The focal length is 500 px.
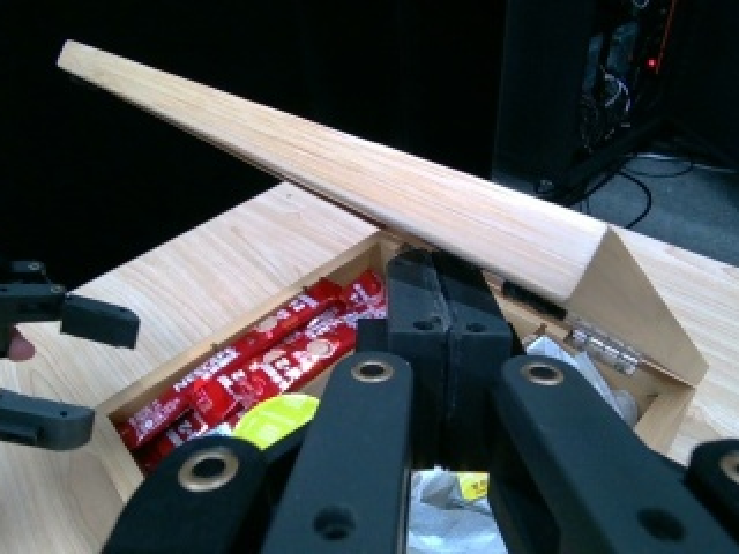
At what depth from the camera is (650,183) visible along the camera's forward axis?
1702 mm

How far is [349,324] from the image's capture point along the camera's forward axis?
304 millimetres

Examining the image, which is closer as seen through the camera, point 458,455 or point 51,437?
point 458,455

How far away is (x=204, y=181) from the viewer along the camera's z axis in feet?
3.448

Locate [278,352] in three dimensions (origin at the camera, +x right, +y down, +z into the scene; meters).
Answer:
(-0.053, 0.044, 0.293)

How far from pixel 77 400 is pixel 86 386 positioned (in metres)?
0.013

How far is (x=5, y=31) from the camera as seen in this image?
0.762 metres

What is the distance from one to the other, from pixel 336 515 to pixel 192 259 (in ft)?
1.638

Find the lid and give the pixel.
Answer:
(419, 197)

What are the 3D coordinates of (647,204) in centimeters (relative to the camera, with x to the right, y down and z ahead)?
(91.5, -23.9, 161.1)

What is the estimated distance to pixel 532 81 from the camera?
150.0 cm

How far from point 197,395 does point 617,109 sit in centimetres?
179.7

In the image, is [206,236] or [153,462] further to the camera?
[206,236]

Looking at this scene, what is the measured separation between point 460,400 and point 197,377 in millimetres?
239

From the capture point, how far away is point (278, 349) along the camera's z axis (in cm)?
29.5

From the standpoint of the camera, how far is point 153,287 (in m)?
0.488

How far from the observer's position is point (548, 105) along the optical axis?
1495mm

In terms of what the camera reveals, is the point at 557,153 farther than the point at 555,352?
Yes
